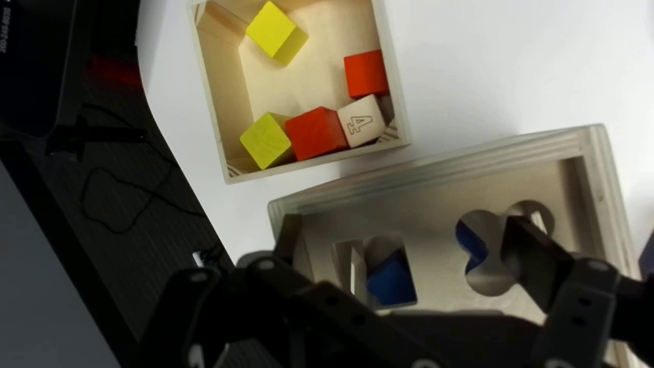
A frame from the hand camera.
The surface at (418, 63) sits 28.3 cm from the camera.
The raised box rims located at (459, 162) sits 15.5 cm from the camera.
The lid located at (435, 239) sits 16.6 cm from the camera.
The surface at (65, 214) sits 141.0 cm from the camera.
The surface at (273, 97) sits 31.7 cm from the camera.
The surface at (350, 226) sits 17.3 cm from the camera.
